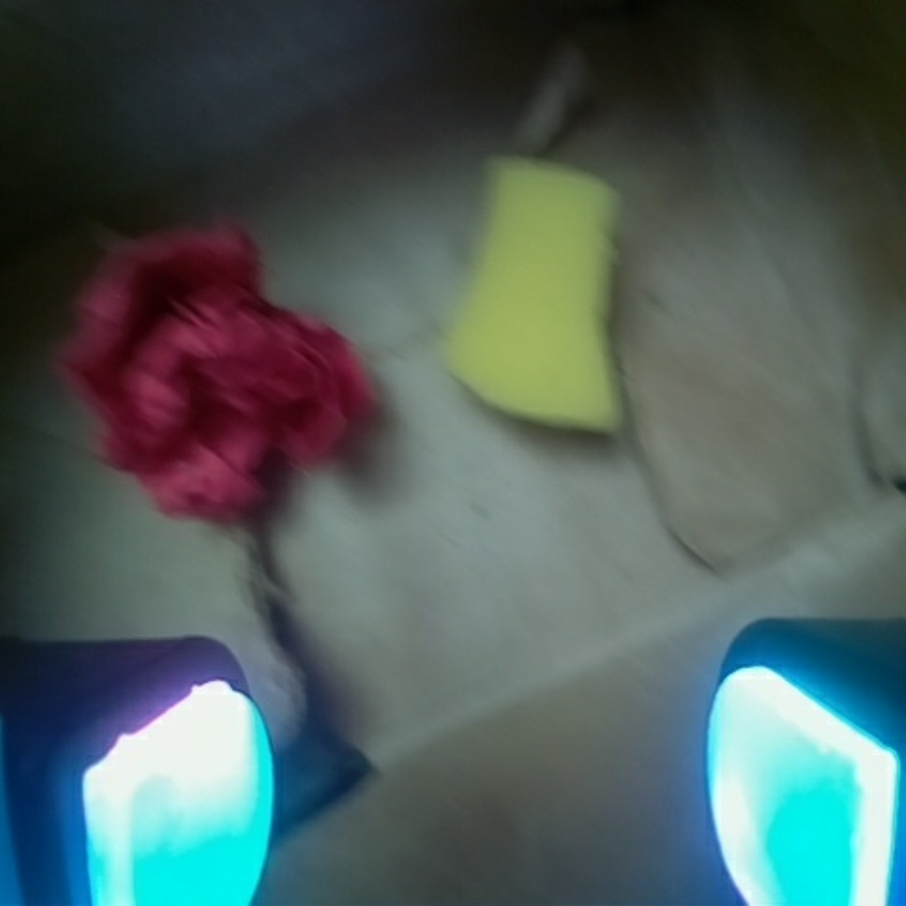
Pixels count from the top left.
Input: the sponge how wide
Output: 3.1cm
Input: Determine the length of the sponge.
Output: 5.6cm
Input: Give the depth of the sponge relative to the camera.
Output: 13.9cm
